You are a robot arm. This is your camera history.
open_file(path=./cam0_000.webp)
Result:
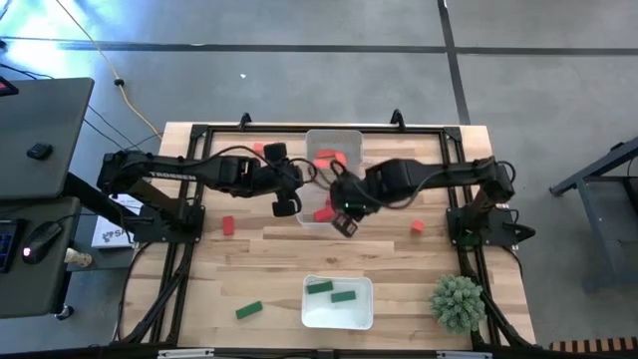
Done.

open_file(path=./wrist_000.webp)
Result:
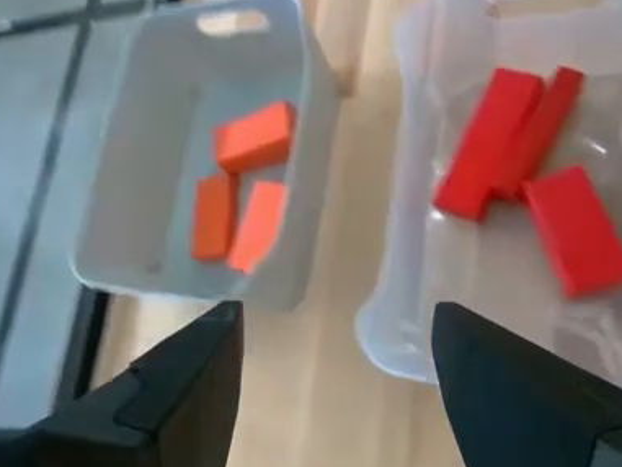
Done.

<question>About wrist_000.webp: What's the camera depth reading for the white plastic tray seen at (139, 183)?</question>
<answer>about 381 millimetres</answer>
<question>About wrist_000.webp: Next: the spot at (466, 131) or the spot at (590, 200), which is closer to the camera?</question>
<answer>the spot at (590, 200)</answer>
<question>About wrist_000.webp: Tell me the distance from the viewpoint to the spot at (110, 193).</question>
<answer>about 360 millimetres</answer>
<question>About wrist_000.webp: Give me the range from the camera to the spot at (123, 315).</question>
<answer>about 411 millimetres</answer>
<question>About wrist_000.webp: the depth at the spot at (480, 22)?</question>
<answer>about 351 millimetres</answer>
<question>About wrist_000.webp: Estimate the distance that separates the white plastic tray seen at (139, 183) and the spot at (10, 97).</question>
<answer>about 2032 millimetres</answer>
